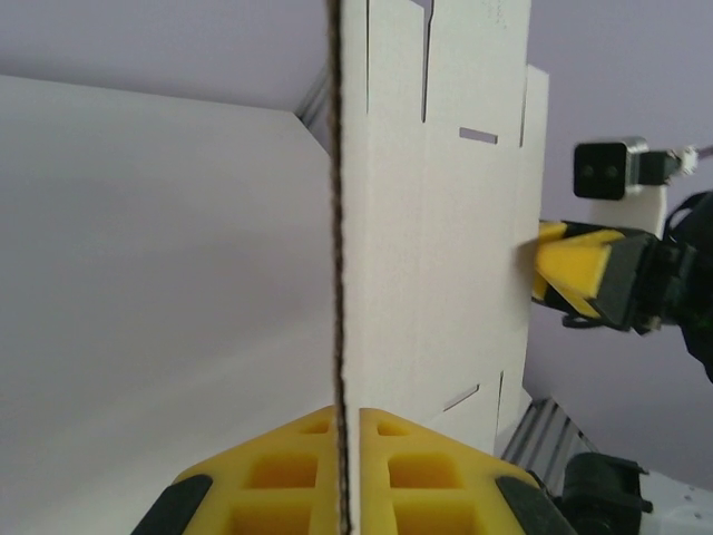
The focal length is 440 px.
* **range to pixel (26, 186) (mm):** 428
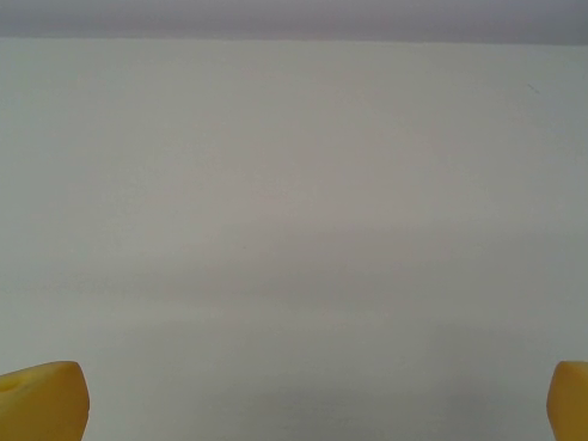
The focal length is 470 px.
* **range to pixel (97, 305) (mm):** 215
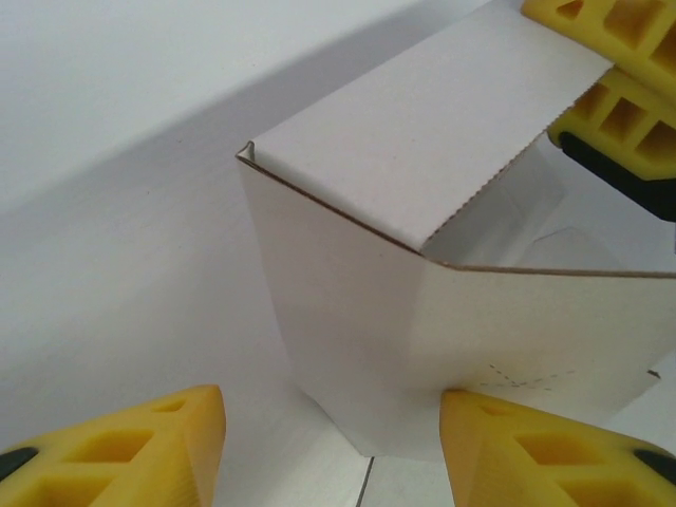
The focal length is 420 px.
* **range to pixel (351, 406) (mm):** 124
